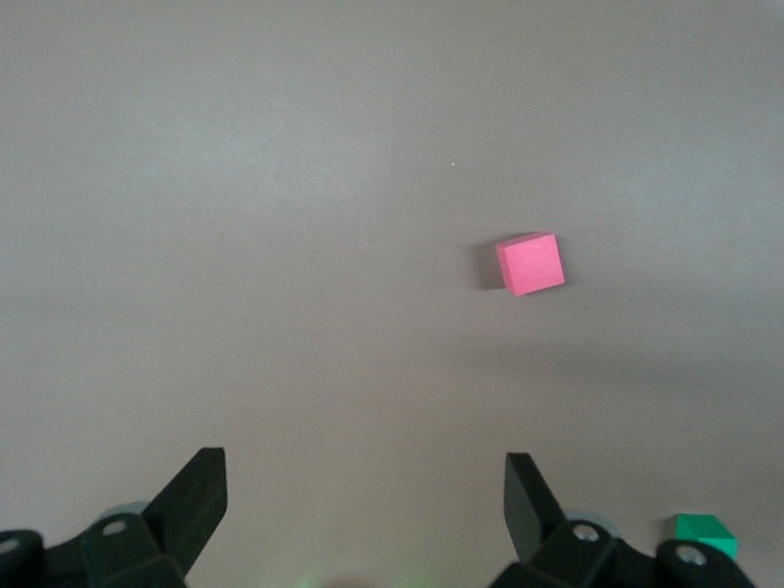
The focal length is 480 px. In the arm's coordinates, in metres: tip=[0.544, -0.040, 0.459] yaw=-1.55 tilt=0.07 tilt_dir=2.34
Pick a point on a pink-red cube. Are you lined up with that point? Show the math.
Pink-red cube: at (529, 257)
Going straight down, the gripper lands at: (407, 297)
Error right in the image ≈ 0.144 m
Error up in the image ≈ 0.053 m
Image right, in the arm's axes = (cos(yaw), sin(yaw)) = (cos(-1.55), sin(-1.55)) = (0.021, -1.000)
Image up, in the arm's axes = (-sin(yaw), cos(yaw)) = (1.000, 0.021)
Move = error right · image right + error up · image up = 0.144 · (0.021, -1.000) + 0.053 · (1.000, 0.021) = (0.056, -0.143) m
Target = tip + move = (0.544, -0.040) + (0.056, -0.143) = (0.600, -0.183) m
Distance to move = √(0.056² + (-0.143)²) = 0.154 m
Lined up (within 0.02 m)? 0.154 ≥ 0.02, so no
